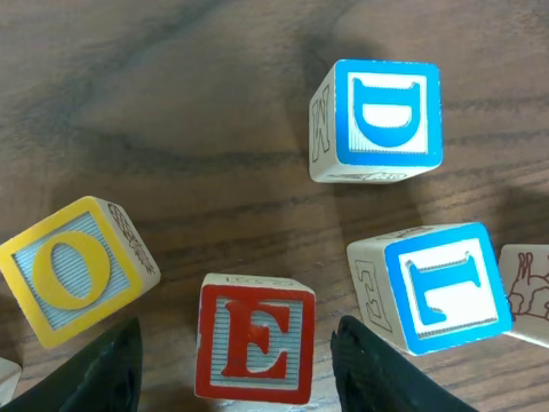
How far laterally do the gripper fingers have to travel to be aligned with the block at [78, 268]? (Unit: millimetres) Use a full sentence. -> Lining my fingers up with the block at [78, 268] takes a sideways move of 39 millimeters to the left.
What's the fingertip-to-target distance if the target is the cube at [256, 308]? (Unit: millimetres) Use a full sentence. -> The distance separating the cube at [256, 308] from the fingertips is 11 millimeters.
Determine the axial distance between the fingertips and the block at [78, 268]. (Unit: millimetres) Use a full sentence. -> To be level with the block at [78, 268], the gripper must still advance 7 millimeters.
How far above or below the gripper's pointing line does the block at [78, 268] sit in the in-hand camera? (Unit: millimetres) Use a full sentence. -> The gripper's vertical error to the block at [78, 268], expressed in its own frame, is 17 millimeters up.
